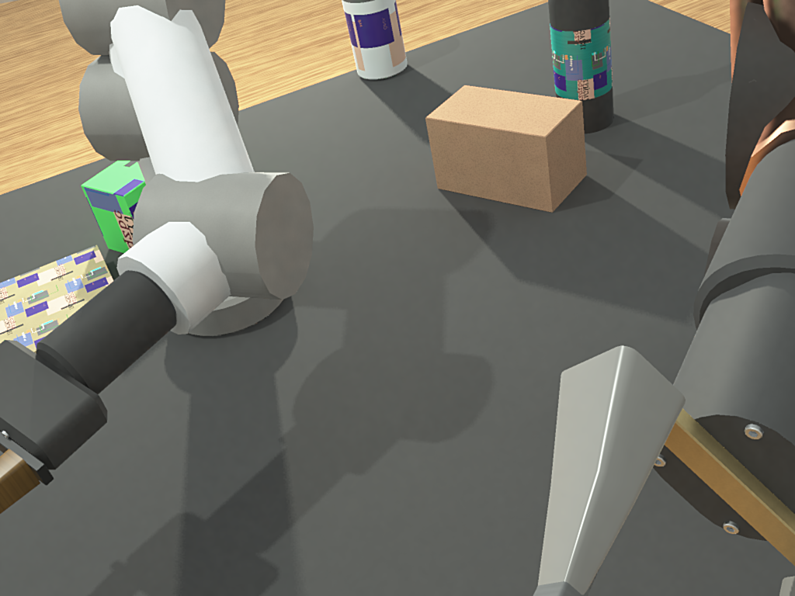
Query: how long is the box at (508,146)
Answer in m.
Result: About 0.155 m.
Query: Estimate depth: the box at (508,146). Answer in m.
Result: I'd say 0.879 m.
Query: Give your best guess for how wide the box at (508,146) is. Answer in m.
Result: About 0.107 m across.
